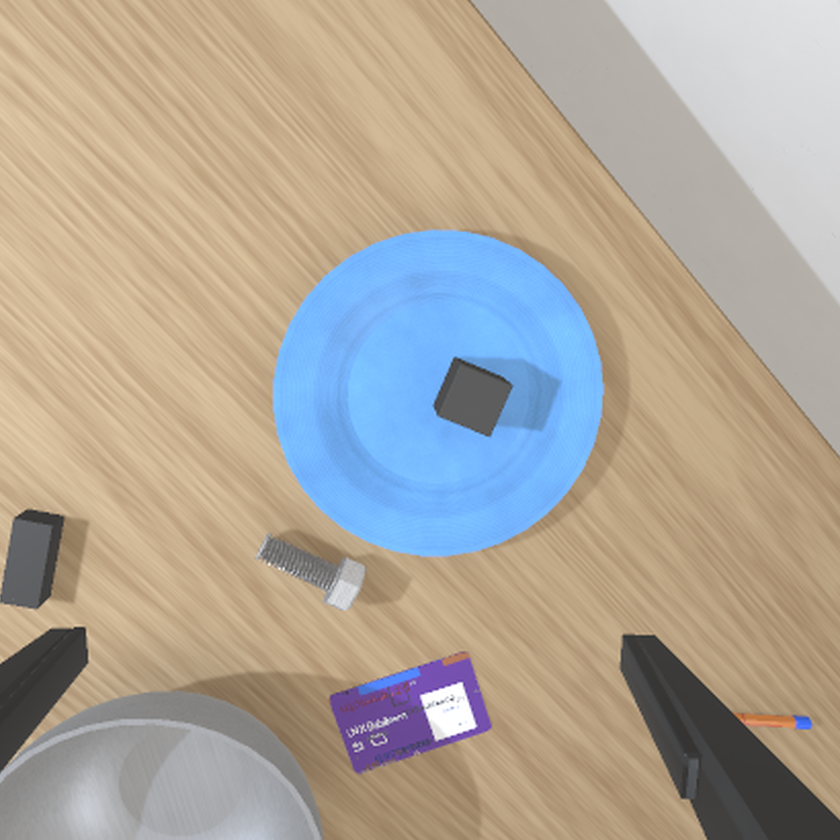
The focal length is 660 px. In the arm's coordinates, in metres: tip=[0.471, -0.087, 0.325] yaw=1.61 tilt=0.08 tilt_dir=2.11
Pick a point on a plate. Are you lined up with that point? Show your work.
Plate: at (392, 378)
Where the gripper would land: (368, 389)
Error right in the image ≈ 0.013 m
Error up in the image ≈ 0.006 m
Image right, in the arm's axes = (cos(yaw), sin(yaw)) = (cos(1.61), sin(1.61)) = (-0.039, 0.999)
Image up, in the arm's axes = (-sin(yaw), cos(yaw)) = (-0.999, -0.039)
Move = error right × image right + error up × image up = 0.013 × (-0.039, 0.999) + 0.006 × (-0.999, -0.039) = (-0.007, 0.013) m
New position = tip + move = (0.471, -0.087) + (-0.007, 0.013) = (0.464, -0.074) m
Length of the move = √((-0.007)² + 0.013²) = 0.015 m
Lined up (within 0.02 m)? 0.015 < 0.02, so yes
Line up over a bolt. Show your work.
Bolt: at (316, 570)
Where the gripper would land: (368, 389)
Error right in the image ≈ -0.028 m
Error up in the image ≈ -0.098 m
Image right, in the arm's axes = (cos(yaw), sin(yaw)) = (cos(1.61), sin(1.61)) = (-0.039, 0.999)
Image up, in the arm's axes = (-sin(yaw), cos(yaw)) = (-0.999, -0.039)
Move = error right × image right + error up × image up = -0.028 × (-0.039, 0.999) + (-0.098) × (-0.999, -0.039) = (0.099, -0.024) m
New position = tip + move = (0.471, -0.087) + (0.099, -0.024) = (0.570, -0.111) m
Length of the move = √(0.099² + (-0.024)²) = 0.102 m
Already lined up (within 0.02 m)? 0.102 ≥ 0.02, so no
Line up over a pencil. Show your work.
Pencil: at (775, 720)
Where the gripper would land: (368, 389)
Error right in the image ≈ 0.249 m
Error up in the image ≈ -0.206 m
Image right, in the arm's axes = (cos(yaw), sin(yaw)) = (cos(1.61), sin(1.61)) = (-0.039, 0.999)
Image up, in the arm's axes = (-sin(yaw), cos(yaw)) = (-0.999, -0.039)
Move = error right × image right + error up × image up = 0.249 × (-0.039, 0.999) + (-0.206) × (-0.999, -0.039) = (0.196, 0.257) m
New position = tip + move = (0.471, -0.087) + (0.196, 0.257) = (0.667, 0.170) m
Length of the move = √(0.196² + 0.257²) = 0.323 m
Already lined up (within 0.02 m)? 0.323 ≥ 0.02, so no
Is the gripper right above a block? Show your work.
Block: at (472, 396)
Where the gripper would land: (368, 389)
Error right in the image ≈ 0.052 m
Error up in the image ≈ 0.002 m
Image right, in the arm's axes = (cos(yaw), sin(yaw)) = (cos(1.61), sin(1.61)) = (-0.039, 0.999)
Image up, in the arm's axes = (-sin(yaw), cos(yaw)) = (-0.999, -0.039)
Move = error right × image right + error up × image up = 0.052 × (-0.039, 0.999) + 0.002 × (-0.999, -0.039) = (-0.004, 0.052) m
New position = tip + move = (0.471, -0.087) + (-0.004, 0.052) = (0.467, -0.035) m
Length of the move = √((-0.004)² + 0.052²) = 0.052 m
Lined up (within 0.02 m)? 0.052 ≥ 0.02, so no
